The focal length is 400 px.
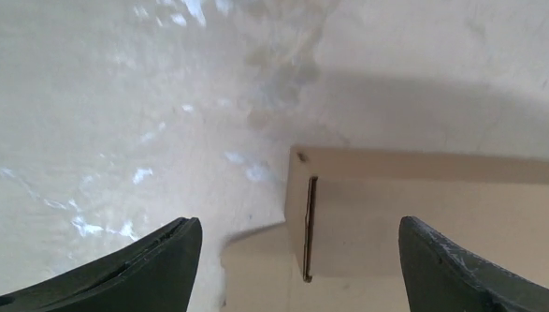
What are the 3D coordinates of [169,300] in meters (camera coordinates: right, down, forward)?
(-0.030, 0.042, 0.120)

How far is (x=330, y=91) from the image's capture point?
10.30 inches

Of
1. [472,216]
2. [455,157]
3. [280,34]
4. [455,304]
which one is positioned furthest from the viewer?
[455,157]

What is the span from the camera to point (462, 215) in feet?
0.595

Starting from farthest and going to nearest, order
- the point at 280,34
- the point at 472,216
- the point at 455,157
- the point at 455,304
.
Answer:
the point at 455,157 → the point at 280,34 → the point at 472,216 → the point at 455,304

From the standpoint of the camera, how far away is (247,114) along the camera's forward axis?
10.27 inches

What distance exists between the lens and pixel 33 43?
244 mm

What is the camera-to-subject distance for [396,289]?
0.967ft

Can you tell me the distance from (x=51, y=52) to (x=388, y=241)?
0.215 meters

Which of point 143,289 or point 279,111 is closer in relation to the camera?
point 143,289

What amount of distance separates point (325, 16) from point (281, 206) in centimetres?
12.7

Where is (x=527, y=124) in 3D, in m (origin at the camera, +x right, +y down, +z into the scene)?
(0.186, -0.024, 0.276)

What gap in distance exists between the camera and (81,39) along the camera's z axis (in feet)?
0.805

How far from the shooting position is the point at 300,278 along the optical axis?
0.937ft

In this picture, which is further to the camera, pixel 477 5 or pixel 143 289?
pixel 477 5

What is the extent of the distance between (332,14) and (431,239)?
7.15 inches

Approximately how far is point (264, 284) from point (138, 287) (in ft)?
0.644

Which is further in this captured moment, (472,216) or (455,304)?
(472,216)

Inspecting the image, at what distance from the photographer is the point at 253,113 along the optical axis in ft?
0.856

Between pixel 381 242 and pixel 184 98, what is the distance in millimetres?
150

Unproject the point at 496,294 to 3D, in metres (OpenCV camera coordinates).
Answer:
(0.043, 0.027, 0.073)

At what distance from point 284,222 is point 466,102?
0.500 ft

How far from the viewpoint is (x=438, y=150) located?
0.276 metres
